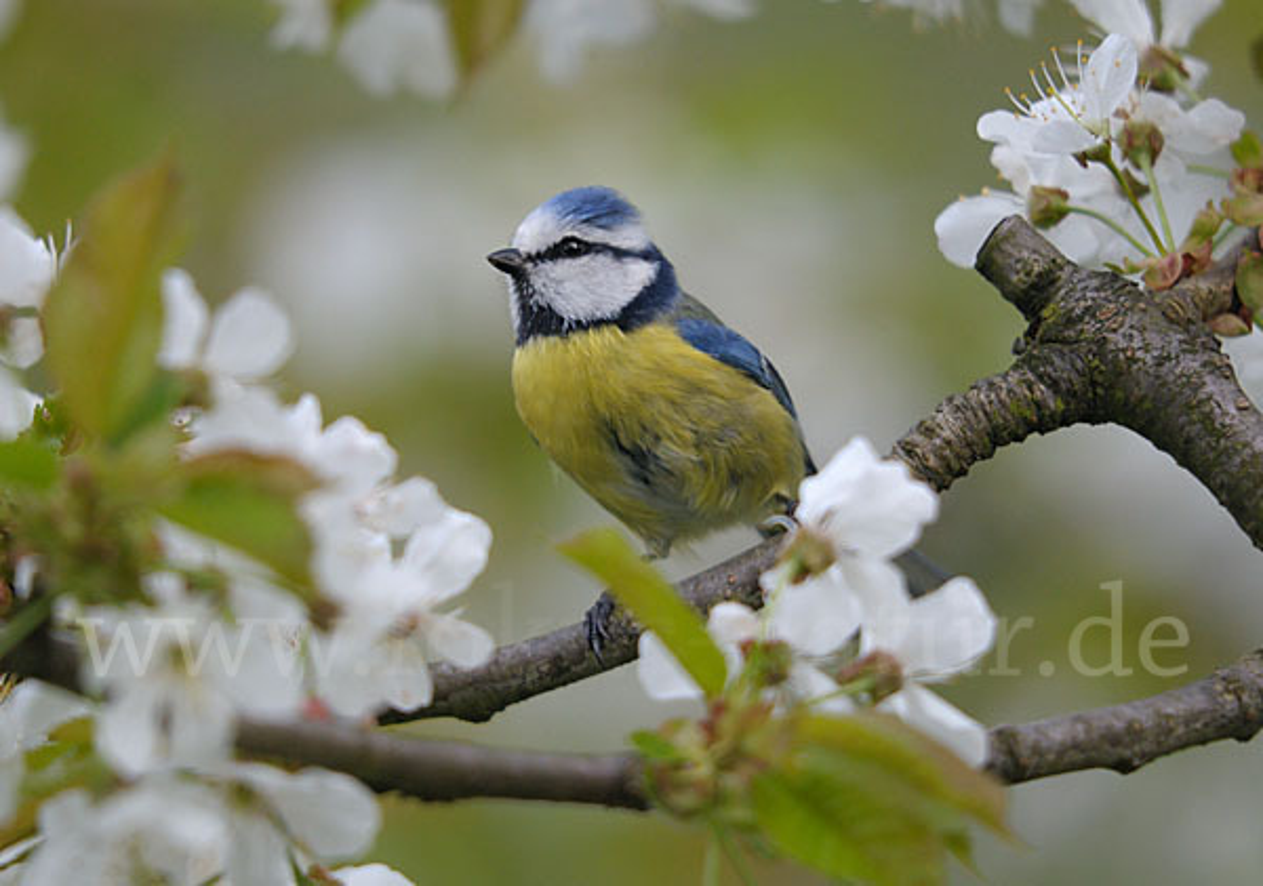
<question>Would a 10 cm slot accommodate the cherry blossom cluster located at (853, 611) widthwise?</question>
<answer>yep</answer>
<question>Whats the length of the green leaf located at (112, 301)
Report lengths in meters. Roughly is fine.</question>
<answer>Looks like 0.04 m.</answer>
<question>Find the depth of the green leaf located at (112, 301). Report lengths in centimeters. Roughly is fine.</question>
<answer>The depth is 35 cm.</answer>
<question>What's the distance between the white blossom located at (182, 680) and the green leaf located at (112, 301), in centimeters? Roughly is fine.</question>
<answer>6 cm or so.</answer>
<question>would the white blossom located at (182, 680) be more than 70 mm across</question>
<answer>nope</answer>
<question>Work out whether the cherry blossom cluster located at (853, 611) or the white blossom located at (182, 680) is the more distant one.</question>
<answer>It would be the cherry blossom cluster.</answer>
